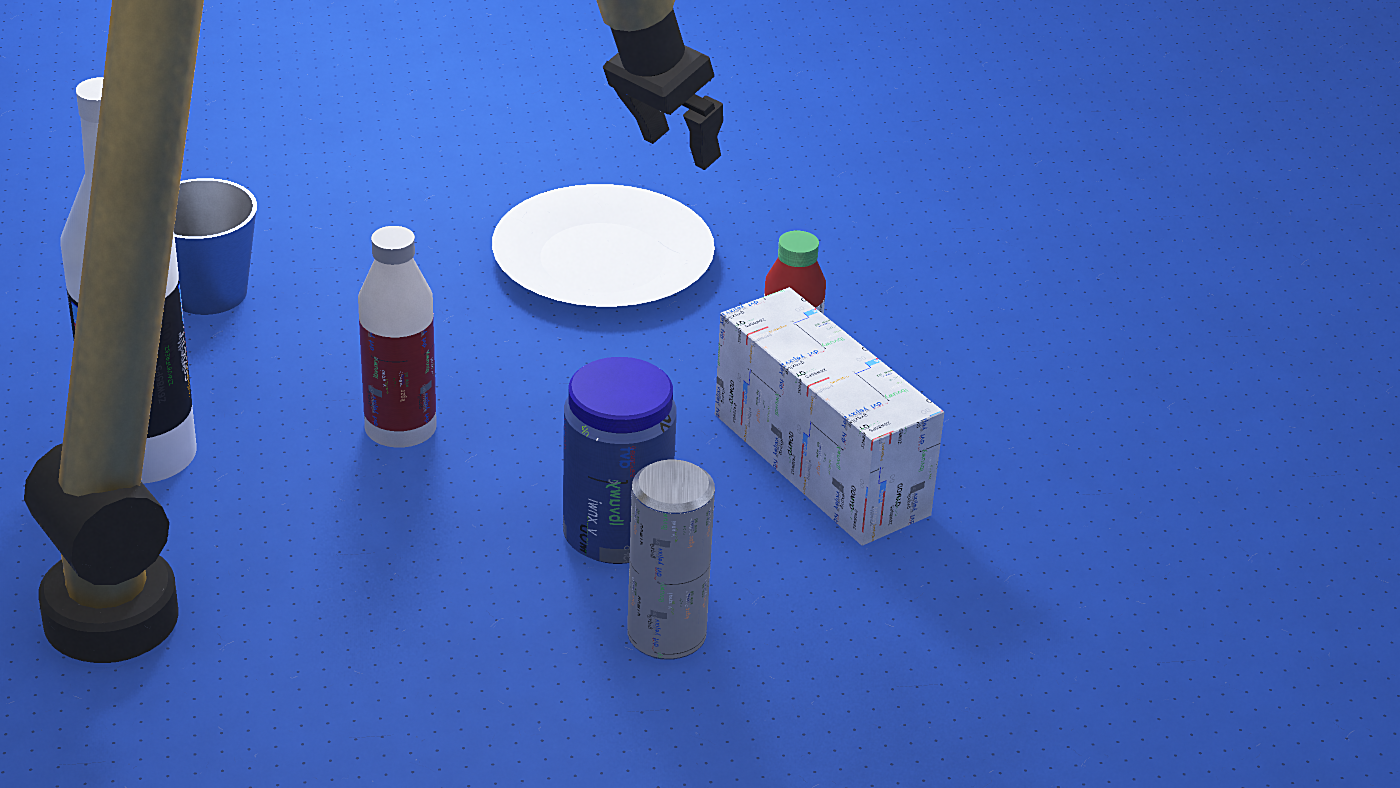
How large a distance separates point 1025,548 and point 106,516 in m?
0.635

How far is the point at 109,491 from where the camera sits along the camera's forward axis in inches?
59.84

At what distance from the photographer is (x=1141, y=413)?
1847 millimetres

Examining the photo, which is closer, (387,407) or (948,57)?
(387,407)

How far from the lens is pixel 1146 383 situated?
6.162 ft

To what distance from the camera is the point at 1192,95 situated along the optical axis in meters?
2.246

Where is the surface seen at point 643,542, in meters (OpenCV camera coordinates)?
(-0.036, 0.095, 1.548)

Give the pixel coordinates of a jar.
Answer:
(612, 449)

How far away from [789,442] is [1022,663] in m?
0.245

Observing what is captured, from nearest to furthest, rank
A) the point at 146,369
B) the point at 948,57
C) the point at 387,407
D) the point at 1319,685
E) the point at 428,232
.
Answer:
the point at 146,369, the point at 1319,685, the point at 387,407, the point at 428,232, the point at 948,57

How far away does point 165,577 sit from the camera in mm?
1598

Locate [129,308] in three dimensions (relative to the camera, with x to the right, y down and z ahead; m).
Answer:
(-0.344, -0.052, 1.457)

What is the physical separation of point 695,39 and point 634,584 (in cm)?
85.2

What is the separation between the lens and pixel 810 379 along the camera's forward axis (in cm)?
170.4

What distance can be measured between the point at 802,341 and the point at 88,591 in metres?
0.528

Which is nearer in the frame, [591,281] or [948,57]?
[591,281]

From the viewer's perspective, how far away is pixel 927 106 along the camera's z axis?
2.209 metres

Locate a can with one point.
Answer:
(670, 558)

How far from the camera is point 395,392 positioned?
5.724ft
